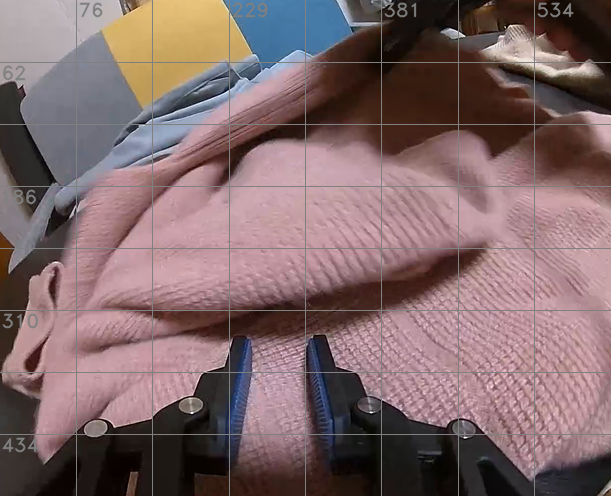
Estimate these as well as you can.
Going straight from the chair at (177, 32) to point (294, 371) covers 102 centimeters.
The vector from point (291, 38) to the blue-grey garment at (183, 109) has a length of 44 centimeters.
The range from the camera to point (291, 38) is 86 centimeters.
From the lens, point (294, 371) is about 11 centimeters away.
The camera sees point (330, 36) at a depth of 91 centimeters.
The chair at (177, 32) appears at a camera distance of 74 centimeters.
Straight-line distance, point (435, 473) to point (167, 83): 102 centimeters.
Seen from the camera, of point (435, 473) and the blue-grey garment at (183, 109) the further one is the blue-grey garment at (183, 109).
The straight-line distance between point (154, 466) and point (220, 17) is 107 centimeters.
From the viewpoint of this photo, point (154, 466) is 5 centimeters away.
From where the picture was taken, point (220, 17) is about 76 centimeters away.
